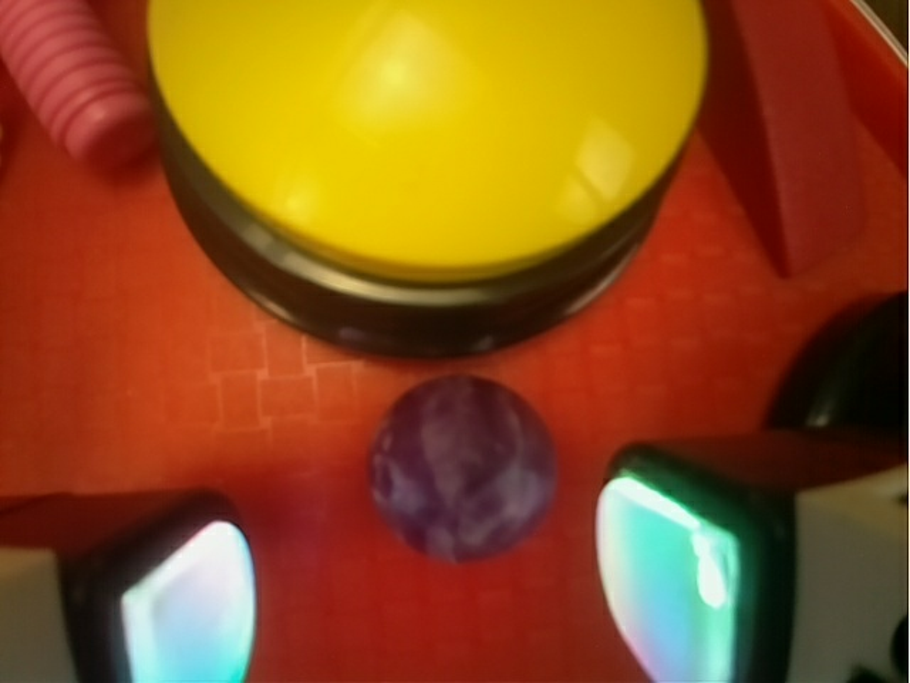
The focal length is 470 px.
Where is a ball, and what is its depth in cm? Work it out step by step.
Position in the image: (462, 464)
Edge pixels: (395, 401), (528, 534)
Apparent span = √((528 - 395)² + (534 - 401)²) = 188 px
Real span ≈ 2.5 cm
Depth = focal length · real span / apparent span = 470 · 2.5 / 188 = 6.2 cm
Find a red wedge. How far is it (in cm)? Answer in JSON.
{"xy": [789, 143], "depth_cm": 8.2}
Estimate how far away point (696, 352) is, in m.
0.09
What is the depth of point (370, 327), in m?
0.07
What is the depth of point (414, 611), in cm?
8.0
